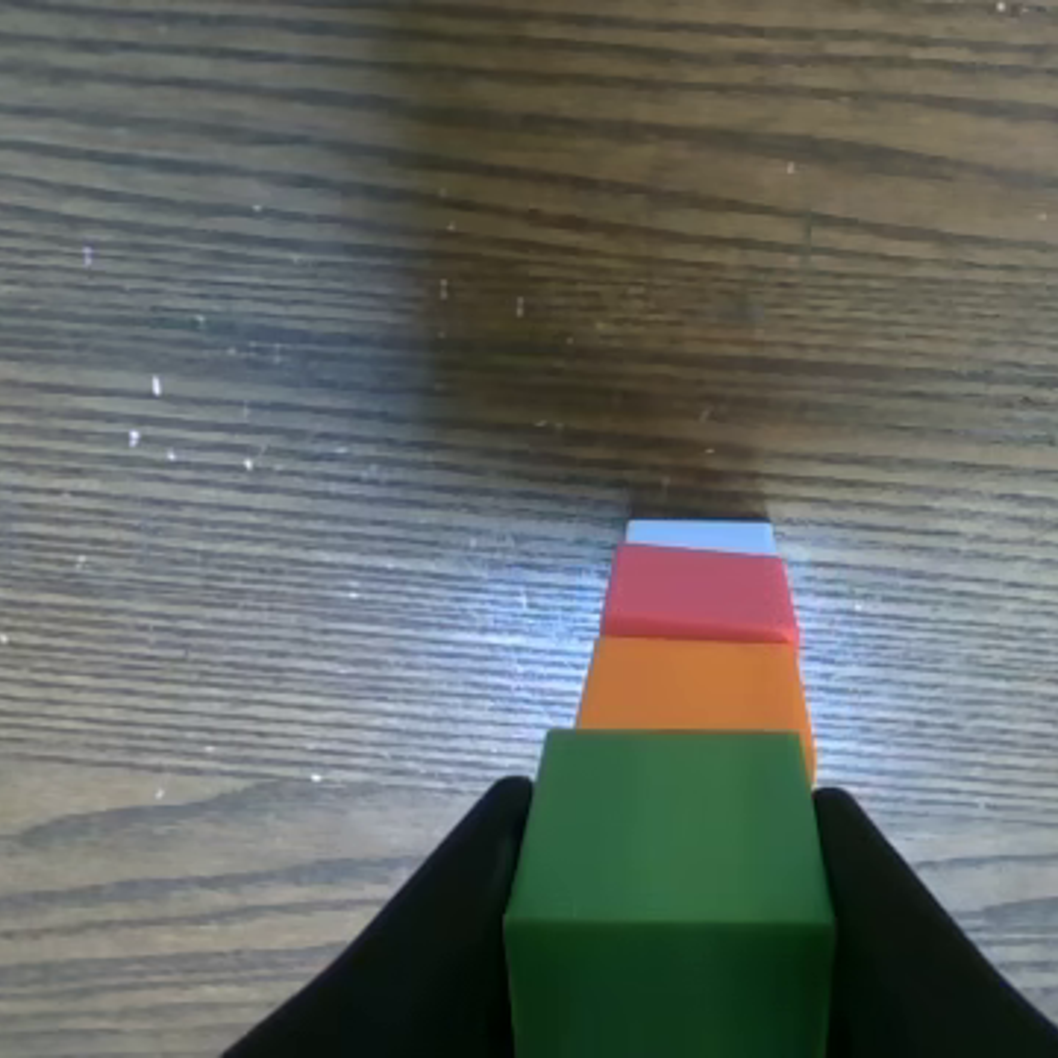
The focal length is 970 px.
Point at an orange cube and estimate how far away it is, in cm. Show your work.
Position in the image: (665, 686)
Edge pixels: (592, 665), (807, 712)
Span in pixels = √((807 − 592)² + (712 − 665)²) = 220 px
Real span ≈ 2.6 cm
Distance from the camera = focal length × real span / span in pixels = 970 × 2.6 / 220 = 11.5 cm
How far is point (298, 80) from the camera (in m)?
0.152
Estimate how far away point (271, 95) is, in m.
0.153
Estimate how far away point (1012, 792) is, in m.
0.191
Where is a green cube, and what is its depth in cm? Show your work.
Position in the image: (665, 909)
Edge pixels: (512, 893), (827, 893)
Span in pixels = 827 − 512 = 315 px
Real span ≈ 2.5 cm
Distance from the camera = focal length × real span / span in pixels = 970 × 2.5 / 315 = 7.7 cm
